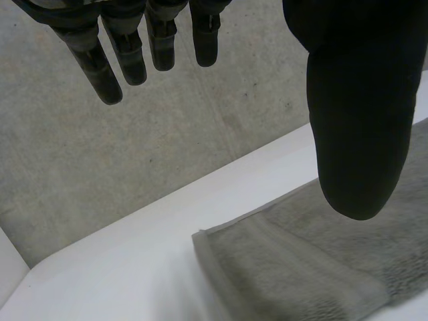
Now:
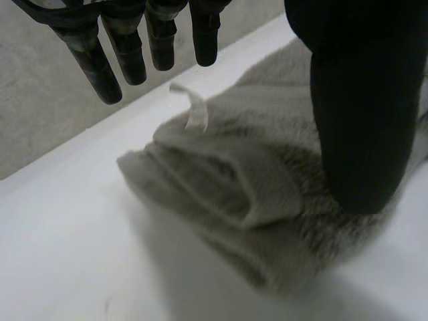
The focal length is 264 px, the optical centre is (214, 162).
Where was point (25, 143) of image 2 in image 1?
[162, 181]
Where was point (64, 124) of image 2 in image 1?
[191, 168]
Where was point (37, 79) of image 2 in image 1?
[180, 134]
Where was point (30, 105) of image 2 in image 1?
[171, 152]
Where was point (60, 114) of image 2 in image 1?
[190, 160]
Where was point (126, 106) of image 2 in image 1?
[239, 159]
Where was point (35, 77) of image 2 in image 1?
[179, 132]
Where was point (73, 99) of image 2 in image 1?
[200, 150]
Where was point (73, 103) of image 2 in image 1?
[200, 153]
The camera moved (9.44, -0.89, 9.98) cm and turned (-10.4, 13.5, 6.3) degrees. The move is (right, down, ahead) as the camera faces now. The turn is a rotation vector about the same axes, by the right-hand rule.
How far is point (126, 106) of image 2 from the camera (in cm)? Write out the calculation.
Same point in image 1: (239, 159)
Lens distortion: small
Without the rotation = (239, 159) rotated by (10.4, -13.5, -6.3) degrees = (173, 111)
Shift in x = 173 - 126 = 47 px
Pixels from centre = 173 - 214 = -41 px
Depth = (focal length × move right - pixels from centre × move ahead) / shift = (264 × 9.44 - (-41) × 9.98) / 47 = (2492.16 - (-409.18)) / 47 = 2901.34 / 47 = 61.7 cm
